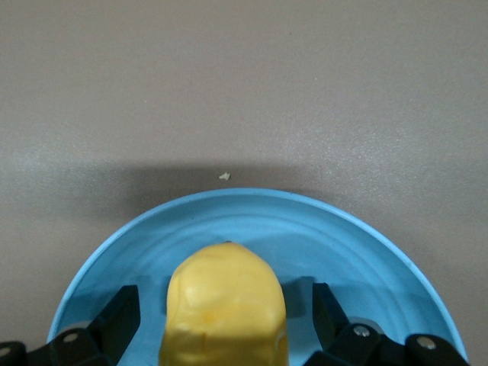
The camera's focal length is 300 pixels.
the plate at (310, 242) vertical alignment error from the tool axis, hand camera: up by 0.032 meters
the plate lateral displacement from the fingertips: right by 0.043 meters
